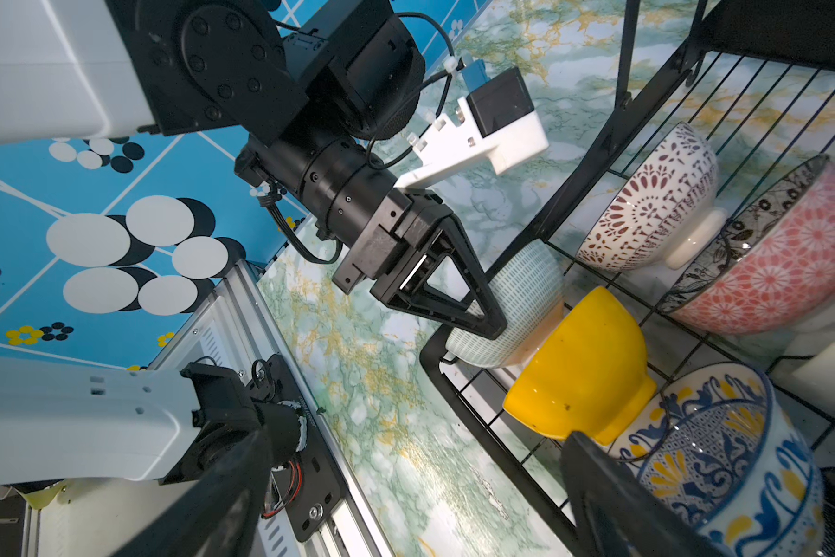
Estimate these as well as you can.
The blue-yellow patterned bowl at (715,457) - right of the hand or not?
Yes.
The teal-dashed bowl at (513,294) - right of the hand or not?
Yes.
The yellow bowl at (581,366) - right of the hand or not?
Yes.
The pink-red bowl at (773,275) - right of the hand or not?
Yes.
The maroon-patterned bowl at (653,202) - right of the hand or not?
Yes.
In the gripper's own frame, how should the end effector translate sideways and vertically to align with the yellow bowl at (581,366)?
10.3 cm to the right / 4.3 cm down.
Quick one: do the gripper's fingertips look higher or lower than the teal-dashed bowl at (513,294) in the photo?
Lower.
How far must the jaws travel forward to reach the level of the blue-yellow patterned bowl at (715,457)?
6.6 cm.
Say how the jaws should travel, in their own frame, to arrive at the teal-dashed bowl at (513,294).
7.3 cm to the right / 2.3 cm down / 12.8 cm forward.
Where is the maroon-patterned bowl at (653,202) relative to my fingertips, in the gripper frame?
15.6 cm to the right / 3.6 cm up / 13.6 cm forward.
